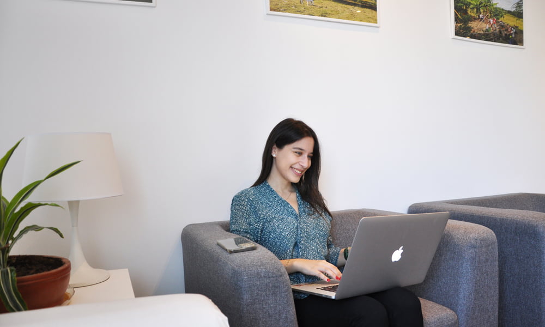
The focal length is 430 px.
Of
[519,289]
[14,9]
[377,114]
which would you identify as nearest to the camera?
[14,9]

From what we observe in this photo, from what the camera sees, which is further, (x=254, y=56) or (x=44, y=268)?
(x=254, y=56)

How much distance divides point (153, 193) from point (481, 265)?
1430 millimetres

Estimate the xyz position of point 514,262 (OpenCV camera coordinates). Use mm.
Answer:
(1154, 471, 2029)

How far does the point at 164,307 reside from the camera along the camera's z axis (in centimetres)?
70

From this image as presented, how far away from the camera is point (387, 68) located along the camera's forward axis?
100 inches

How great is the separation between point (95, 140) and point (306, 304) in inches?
37.3

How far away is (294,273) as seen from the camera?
1733 millimetres

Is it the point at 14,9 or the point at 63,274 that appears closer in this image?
the point at 63,274

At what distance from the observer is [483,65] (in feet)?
9.59

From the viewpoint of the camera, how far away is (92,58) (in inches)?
72.2

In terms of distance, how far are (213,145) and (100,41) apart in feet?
2.21

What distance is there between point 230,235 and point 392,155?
1286mm

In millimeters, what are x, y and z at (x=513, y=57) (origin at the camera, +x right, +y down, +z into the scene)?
(1738, -764, 3070)

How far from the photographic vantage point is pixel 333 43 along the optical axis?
237cm

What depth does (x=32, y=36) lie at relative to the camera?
1.74 m

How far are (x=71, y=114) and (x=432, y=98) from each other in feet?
6.86

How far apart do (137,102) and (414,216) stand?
4.16 ft

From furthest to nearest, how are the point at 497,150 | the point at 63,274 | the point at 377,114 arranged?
the point at 497,150 > the point at 377,114 > the point at 63,274

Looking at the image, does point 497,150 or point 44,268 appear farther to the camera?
point 497,150

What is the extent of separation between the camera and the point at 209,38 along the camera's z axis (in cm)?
206

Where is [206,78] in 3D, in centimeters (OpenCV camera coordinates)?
(-32, -41, 205)

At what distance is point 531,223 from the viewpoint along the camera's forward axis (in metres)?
1.95
